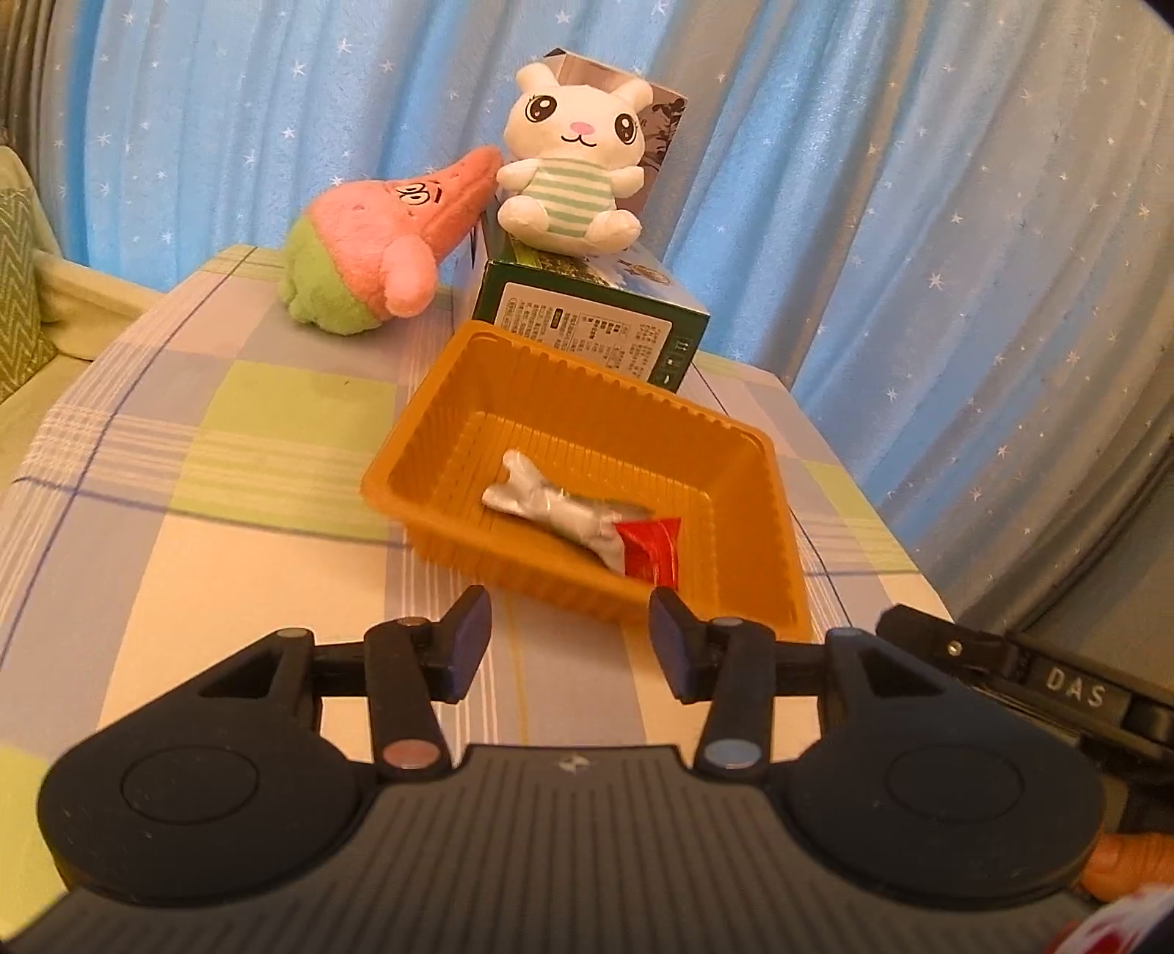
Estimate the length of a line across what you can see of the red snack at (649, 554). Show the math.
True size ≈ 3.5 cm
Edge pixels: (624, 554), (677, 554)
Size in pixels = 677 − 624 = 53 px
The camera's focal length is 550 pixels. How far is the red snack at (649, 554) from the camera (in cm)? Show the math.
Distance = focal length × true size / size in pixels = 550 × 3.5 / 53 = 36.3 cm
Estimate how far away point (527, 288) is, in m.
0.42
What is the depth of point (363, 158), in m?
0.67
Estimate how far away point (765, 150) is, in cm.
67.4
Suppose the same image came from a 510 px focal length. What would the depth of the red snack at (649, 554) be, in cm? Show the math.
Distance = focal length × true size / size in pixels = 510 × 3.5 / 53 = 33.7 cm
